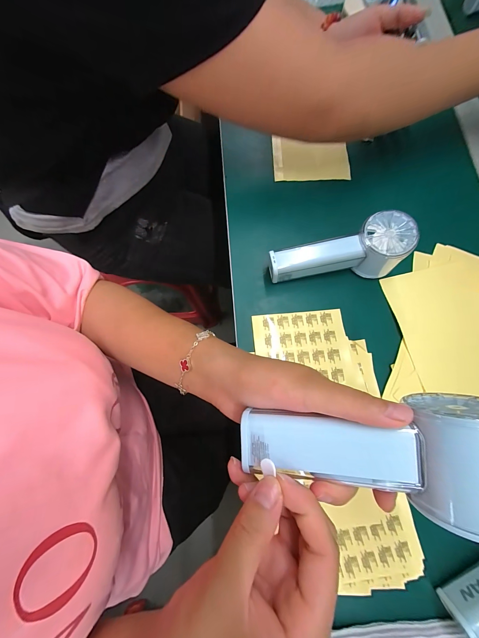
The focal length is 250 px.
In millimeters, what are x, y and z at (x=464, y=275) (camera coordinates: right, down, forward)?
(271, -53, 305)

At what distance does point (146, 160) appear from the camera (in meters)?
0.429

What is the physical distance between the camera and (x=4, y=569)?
13.7 cm

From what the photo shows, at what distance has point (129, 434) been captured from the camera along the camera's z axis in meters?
0.321

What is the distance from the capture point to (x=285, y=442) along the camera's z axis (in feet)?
0.515

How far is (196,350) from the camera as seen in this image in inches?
7.69

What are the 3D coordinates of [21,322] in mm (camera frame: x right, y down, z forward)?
(-159, 2, 185)

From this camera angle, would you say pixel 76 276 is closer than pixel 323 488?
No

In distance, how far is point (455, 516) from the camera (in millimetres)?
123

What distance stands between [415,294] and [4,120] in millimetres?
539

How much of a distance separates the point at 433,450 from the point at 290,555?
103 millimetres

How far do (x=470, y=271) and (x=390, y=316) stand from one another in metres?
0.113

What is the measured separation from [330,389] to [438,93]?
323 millimetres

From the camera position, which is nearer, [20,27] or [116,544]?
[116,544]

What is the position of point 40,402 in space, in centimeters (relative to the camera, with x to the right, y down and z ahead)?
(-13.9, 5.9, 17.8)

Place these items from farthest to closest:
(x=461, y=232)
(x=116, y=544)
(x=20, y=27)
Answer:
1. (x=461, y=232)
2. (x=20, y=27)
3. (x=116, y=544)

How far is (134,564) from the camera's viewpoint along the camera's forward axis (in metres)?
0.289

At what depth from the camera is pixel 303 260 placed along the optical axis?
27.8 cm

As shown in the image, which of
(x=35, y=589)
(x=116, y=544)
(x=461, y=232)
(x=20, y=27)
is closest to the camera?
(x=35, y=589)

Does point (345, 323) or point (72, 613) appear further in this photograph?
point (345, 323)

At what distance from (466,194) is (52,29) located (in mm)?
539

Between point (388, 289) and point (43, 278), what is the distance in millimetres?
369

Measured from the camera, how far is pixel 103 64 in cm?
24.7
